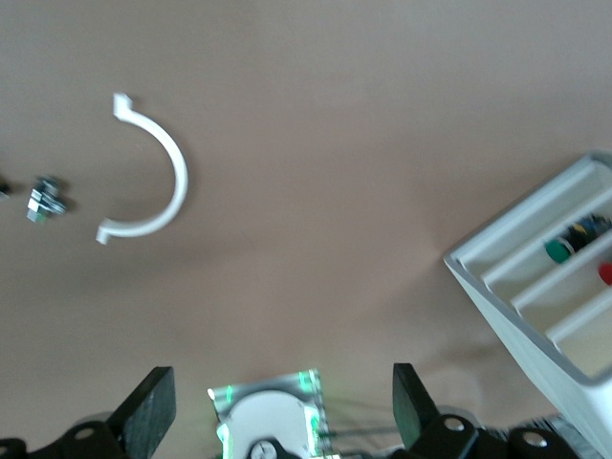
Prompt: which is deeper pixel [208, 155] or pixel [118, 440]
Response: pixel [208, 155]

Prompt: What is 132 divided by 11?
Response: 12

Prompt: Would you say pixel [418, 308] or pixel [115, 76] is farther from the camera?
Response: pixel [418, 308]

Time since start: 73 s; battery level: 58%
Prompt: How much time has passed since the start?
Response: 73 seconds

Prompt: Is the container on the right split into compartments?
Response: Yes, it is.

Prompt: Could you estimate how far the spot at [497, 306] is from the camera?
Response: 18.7 inches

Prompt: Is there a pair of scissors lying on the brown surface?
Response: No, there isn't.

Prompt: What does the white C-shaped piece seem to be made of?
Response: Plastic, by the look of it.

